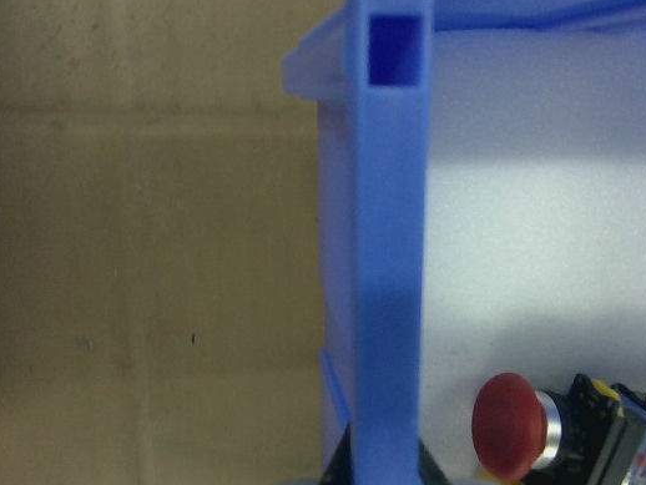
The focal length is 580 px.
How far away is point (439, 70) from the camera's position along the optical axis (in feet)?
0.712

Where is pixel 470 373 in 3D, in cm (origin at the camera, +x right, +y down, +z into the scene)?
(6.3, 5.6, 24.5)

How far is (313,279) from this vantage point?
1.133 ft

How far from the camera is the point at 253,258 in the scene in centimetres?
33.9

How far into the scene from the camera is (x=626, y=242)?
0.244 m

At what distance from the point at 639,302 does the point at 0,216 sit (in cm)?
32.4

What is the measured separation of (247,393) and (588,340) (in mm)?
204

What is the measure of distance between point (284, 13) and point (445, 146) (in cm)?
13.6

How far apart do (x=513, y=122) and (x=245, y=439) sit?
0.257 m

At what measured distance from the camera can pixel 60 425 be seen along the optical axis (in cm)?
35.2

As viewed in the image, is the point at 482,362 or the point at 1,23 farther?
the point at 1,23

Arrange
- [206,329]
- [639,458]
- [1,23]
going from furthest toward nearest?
1. [206,329]
2. [1,23]
3. [639,458]

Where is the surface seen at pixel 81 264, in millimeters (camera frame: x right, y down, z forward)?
(-136, 13, 329)

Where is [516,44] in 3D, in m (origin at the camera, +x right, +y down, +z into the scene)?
(0.074, -0.076, 0.218)

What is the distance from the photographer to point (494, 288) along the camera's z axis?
0.241 m

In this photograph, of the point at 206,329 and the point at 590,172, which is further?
the point at 206,329

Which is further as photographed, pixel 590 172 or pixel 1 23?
pixel 1 23

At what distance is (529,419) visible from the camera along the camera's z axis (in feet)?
0.711

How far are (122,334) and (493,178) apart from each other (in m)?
0.232

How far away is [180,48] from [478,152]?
0.562 feet

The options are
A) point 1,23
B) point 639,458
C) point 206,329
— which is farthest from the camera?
point 206,329

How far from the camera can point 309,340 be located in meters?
0.354

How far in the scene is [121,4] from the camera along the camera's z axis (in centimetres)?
29.8
